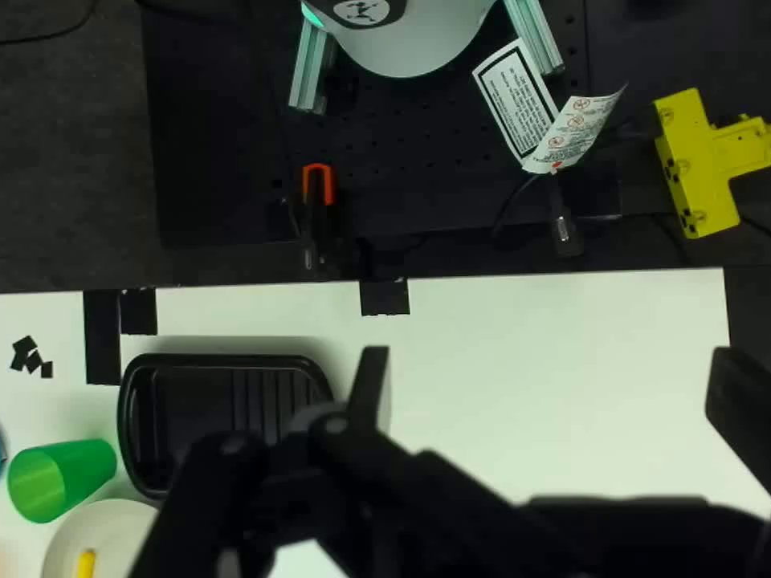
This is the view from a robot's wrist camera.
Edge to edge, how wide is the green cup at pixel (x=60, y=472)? Around 6.7 cm.
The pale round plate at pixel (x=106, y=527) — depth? Around 67.1 cm.
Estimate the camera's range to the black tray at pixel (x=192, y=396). Around 62.7 cm.
